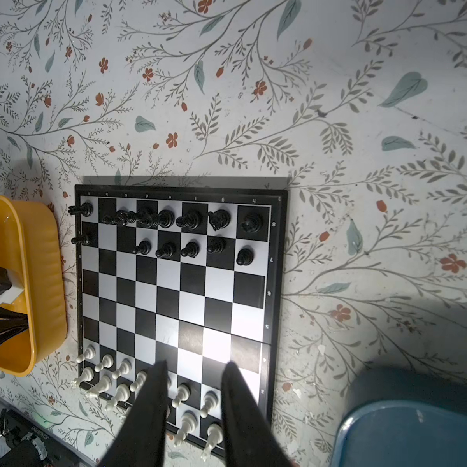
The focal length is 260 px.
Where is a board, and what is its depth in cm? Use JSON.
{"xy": [189, 312], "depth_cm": 29.8}
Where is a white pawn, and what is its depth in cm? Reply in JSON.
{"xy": [189, 422], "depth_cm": 30.1}
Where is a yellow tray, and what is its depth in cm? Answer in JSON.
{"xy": [7, 230], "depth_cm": 46.3}
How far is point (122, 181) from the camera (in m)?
0.345
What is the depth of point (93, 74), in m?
0.351
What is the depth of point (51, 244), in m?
0.390
